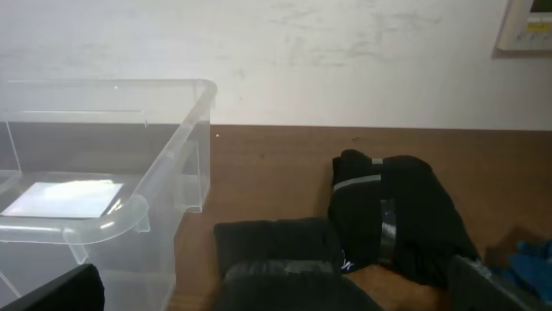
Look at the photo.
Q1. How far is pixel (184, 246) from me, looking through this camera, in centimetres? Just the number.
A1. 34.7

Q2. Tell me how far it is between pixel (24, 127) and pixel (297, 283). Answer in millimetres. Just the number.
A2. 420

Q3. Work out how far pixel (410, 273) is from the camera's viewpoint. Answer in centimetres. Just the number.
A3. 30.7

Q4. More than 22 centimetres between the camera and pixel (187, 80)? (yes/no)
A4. Yes

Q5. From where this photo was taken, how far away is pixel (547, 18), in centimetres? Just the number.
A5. 51.4

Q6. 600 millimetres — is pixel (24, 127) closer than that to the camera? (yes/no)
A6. Yes

